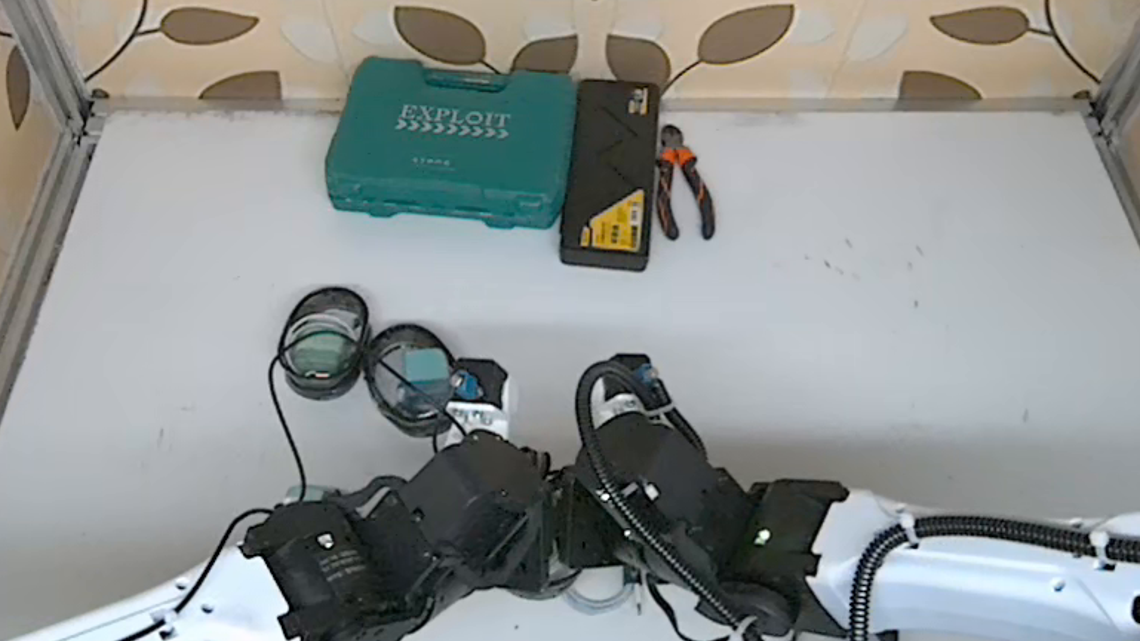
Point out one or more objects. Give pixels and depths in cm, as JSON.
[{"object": "green plastic tool case", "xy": [415, 144], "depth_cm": 114.2}, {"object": "orange black pliers", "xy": [673, 156], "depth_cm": 116.9}]
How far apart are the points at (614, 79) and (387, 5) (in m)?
0.267
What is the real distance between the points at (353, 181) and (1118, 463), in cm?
75.3
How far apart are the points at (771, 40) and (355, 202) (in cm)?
48.7
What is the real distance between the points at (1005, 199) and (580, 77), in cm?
47.3
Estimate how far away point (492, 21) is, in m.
1.175
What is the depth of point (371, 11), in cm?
116.7
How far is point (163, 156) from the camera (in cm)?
119.7
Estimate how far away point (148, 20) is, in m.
1.182
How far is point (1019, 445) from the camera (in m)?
0.978
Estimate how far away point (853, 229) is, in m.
1.120
